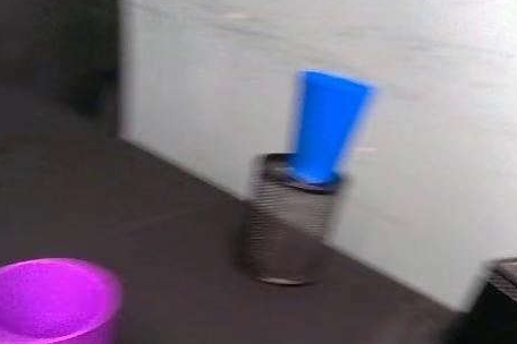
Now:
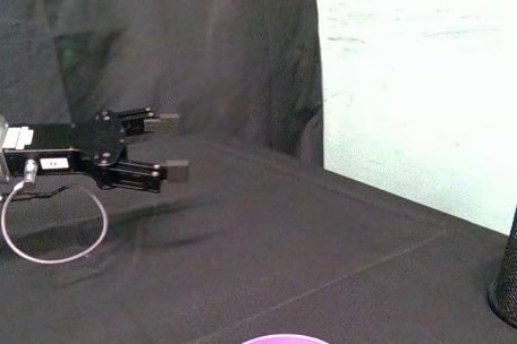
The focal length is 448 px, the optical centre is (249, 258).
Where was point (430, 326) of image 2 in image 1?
[187, 272]
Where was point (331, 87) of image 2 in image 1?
[134, 54]
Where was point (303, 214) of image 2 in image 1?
[91, 173]
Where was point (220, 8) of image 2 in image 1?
out of view
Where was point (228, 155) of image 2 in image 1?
[17, 104]
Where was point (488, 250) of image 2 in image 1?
[241, 218]
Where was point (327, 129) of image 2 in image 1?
[127, 94]
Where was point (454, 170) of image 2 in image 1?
[234, 151]
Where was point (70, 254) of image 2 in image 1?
out of view
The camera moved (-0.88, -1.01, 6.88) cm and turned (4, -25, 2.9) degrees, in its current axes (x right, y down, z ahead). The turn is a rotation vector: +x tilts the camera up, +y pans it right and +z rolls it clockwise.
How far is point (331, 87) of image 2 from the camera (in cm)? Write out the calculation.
In image 1: (134, 54)
Lens distortion: small
Without the rotation = (134, 54) rotated by (-4, 25, -2.9) degrees = (324, 95)
Disparity in y = 95 - 87 = 8 px, too small to triangulate
Depth ≈ 98.3 cm
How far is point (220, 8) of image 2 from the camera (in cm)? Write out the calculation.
In image 1: out of view, so can't triangulate
Depth ≈ 79.9 cm
